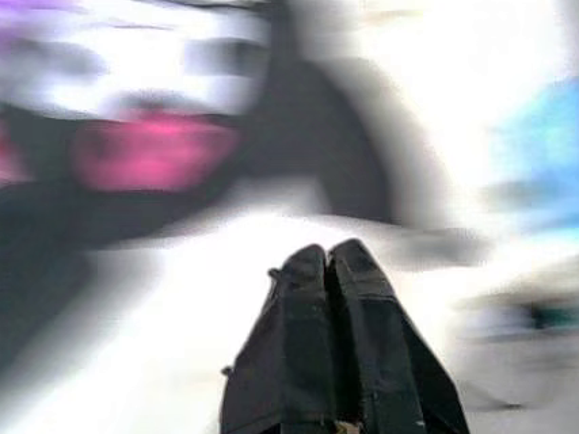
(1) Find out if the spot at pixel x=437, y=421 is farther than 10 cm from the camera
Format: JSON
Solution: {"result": false}
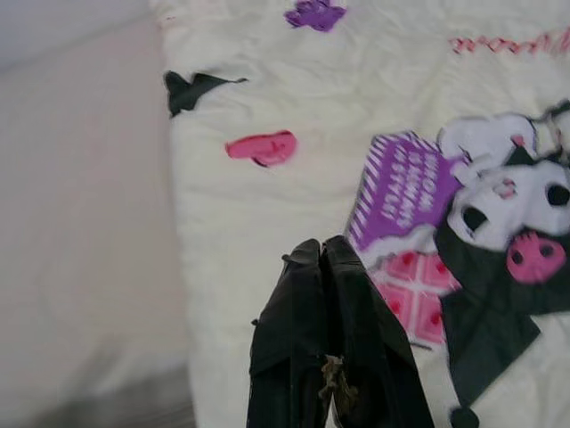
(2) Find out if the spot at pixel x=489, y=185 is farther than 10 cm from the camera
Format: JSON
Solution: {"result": true}
